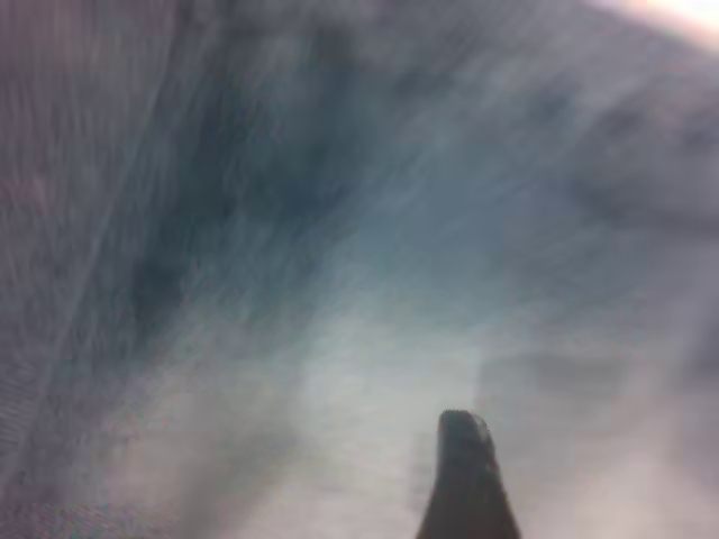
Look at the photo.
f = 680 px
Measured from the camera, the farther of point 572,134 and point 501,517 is point 572,134.
